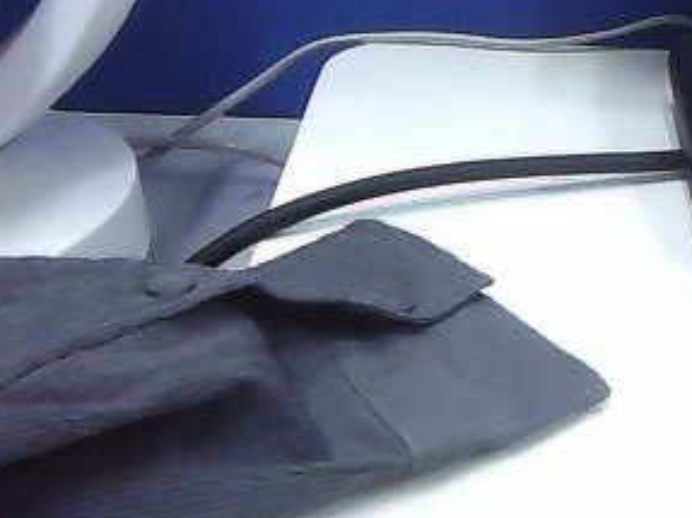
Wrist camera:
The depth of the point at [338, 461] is 24.5 cm.
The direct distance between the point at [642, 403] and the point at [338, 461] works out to 8.2 cm.
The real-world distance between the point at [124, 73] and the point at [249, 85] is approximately 7.9 cm.
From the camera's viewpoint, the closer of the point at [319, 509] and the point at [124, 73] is the point at [319, 509].
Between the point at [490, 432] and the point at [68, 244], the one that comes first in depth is the point at [490, 432].
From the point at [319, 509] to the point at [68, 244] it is 15.1 cm.
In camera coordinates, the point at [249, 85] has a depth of 53.2 cm.
